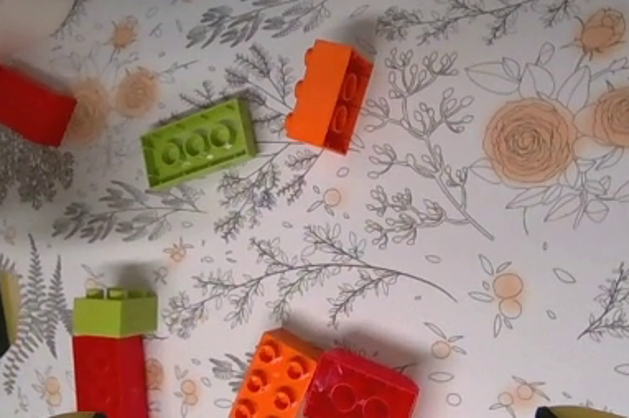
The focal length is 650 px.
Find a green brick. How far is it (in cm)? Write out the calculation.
Pixel: (209, 140)
Edge pixels: (188, 115), (207, 173)
Size in pixels = √((207 - 188)² + (173 - 115)²) = 61 px
True size ≈ 3.4 cm
Distance from the camera = focal length × true size / size in pixels = 650 × 3.4 / 61 = 36.2 cm
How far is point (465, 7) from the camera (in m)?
0.303
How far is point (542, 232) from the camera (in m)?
0.282
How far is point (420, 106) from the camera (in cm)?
30.8
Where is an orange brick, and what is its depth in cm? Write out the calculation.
Pixel: (269, 400)
Edge pixels: (247, 375), (303, 398)
Size in pixels = √((303 - 247)² + (398 - 375)²) = 61 px
True size ≈ 2.9 cm
Distance from the camera = focal length × true size / size in pixels = 650 × 2.9 / 61 = 30.9 cm
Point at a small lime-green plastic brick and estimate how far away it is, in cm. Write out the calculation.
Pixel: (119, 313)
Edge pixels: (74, 313), (157, 313)
Size in pixels = 157 - 74 = 83 px
True size ≈ 4.3 cm
Distance from the camera = focal length × true size / size in pixels = 650 × 4.3 / 83 = 33.7 cm
